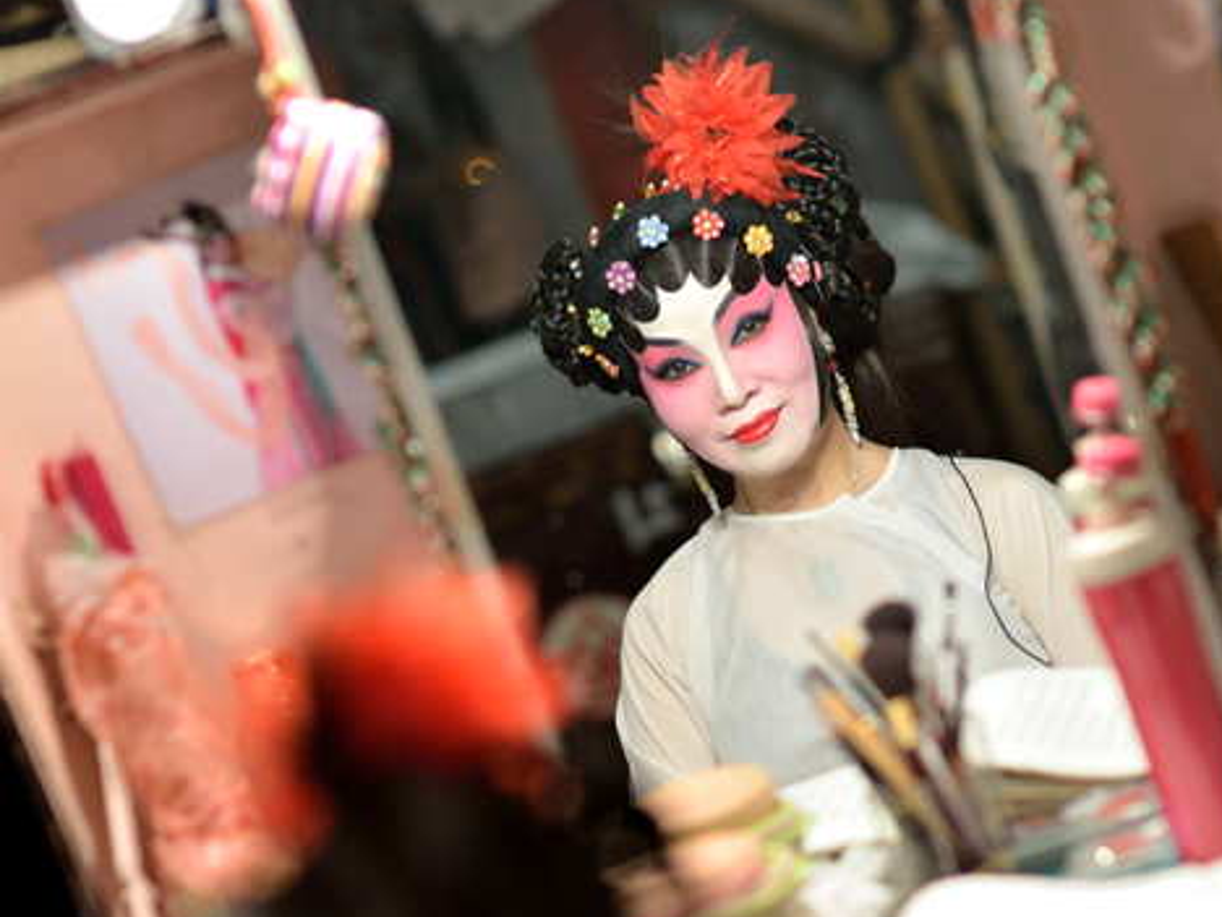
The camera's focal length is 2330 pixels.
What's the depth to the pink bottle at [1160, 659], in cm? 125.8 cm from the camera.
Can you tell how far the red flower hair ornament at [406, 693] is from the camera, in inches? 31.5 in from the camera.
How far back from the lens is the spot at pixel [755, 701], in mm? It's 1317 mm away.
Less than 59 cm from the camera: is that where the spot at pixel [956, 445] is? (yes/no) No.
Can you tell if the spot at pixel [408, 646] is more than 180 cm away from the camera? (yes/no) No.
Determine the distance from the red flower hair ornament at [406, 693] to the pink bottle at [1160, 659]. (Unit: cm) Estimated: 57.6 cm.
